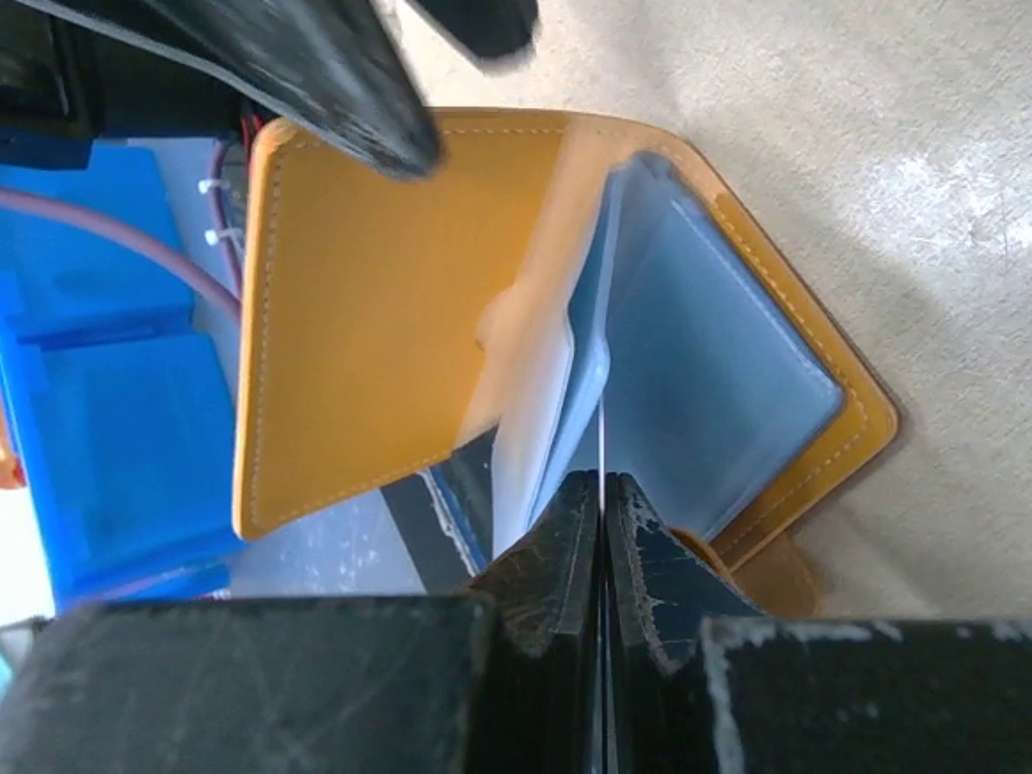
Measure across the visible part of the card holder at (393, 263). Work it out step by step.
Actual size ≈ 10.7 cm
Edge pixels: (245, 315), (853, 352)
Apparent size = √((853 - 245)² + (352 - 315)²) = 609 px
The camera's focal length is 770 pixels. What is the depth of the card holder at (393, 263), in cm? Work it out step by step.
Distance from the camera = focal length × actual size / apparent size = 770 × 10.7 / 609 = 13.5 cm
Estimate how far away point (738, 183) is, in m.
0.154
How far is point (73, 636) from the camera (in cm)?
3.2
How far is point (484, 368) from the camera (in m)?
0.185
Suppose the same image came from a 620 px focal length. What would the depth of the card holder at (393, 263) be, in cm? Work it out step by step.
Distance from the camera = focal length × actual size / apparent size = 620 × 10.7 / 609 = 10.9 cm
